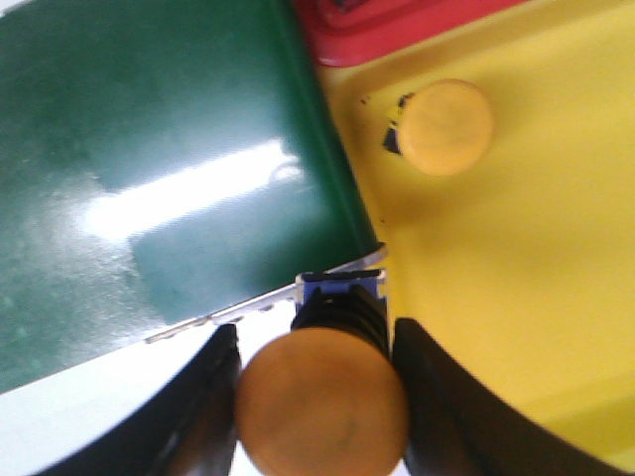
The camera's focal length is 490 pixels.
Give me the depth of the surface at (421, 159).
~19.5 centimetres
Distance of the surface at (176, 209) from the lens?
~21.0 centimetres
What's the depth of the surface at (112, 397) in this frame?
~30.2 centimetres
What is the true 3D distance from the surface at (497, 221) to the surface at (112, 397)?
~25.1 centimetres
